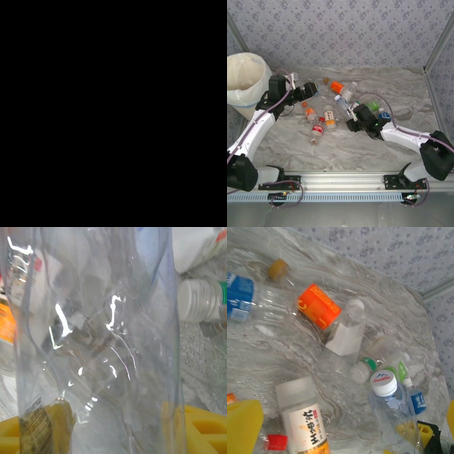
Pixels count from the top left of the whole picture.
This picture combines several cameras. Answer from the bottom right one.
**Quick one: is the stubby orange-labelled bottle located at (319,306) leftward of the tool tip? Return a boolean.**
True

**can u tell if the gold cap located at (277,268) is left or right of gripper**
Left

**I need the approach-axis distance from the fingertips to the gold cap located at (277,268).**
About 282 millimeters

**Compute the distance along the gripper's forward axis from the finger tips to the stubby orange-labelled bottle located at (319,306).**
About 270 millimeters

